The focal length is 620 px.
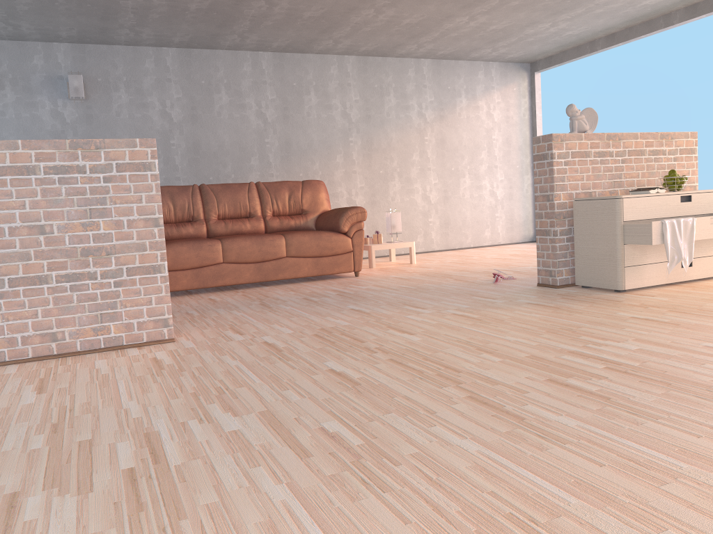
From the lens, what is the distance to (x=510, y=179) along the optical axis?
27.9 feet

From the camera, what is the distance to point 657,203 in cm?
396

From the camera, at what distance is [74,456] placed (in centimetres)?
172

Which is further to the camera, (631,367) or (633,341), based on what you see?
(633,341)

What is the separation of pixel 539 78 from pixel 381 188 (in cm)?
282

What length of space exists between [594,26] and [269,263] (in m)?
4.53

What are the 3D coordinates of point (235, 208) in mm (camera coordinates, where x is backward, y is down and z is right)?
(-5944, -560, -1163)

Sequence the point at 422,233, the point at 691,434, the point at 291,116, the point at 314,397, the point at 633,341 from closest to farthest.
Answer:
the point at 691,434 < the point at 314,397 < the point at 633,341 < the point at 291,116 < the point at 422,233

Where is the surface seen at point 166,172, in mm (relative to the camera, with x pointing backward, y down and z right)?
(-6665, -1018, -2048)

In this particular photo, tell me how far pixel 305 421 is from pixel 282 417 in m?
0.09

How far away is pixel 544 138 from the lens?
4233 mm

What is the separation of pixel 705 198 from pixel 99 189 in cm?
377

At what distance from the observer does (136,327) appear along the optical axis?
3.16m

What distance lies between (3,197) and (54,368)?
0.84 metres

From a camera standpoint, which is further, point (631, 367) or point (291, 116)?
point (291, 116)

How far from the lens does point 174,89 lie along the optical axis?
665 cm

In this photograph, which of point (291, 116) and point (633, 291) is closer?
point (633, 291)

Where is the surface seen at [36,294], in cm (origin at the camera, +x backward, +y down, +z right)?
(-297, 13, -154)

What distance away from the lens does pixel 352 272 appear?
20.1 feet

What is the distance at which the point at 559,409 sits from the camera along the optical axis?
6.08ft

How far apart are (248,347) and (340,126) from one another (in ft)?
16.1

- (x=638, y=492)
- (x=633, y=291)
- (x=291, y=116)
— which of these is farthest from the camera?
(x=291, y=116)

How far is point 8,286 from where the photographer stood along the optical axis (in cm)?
292
